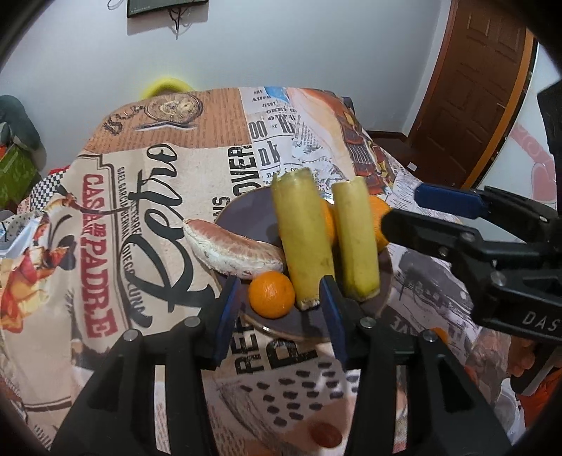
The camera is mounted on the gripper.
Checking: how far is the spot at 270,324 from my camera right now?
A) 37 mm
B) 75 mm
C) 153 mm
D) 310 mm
C)
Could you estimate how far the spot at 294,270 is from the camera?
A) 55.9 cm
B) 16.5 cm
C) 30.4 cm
B)
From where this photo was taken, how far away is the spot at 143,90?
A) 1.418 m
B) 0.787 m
B)
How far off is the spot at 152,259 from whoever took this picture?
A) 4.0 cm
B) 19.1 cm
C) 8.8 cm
B)
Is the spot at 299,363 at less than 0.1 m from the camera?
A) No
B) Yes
A)
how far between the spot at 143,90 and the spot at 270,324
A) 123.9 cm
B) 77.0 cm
A)
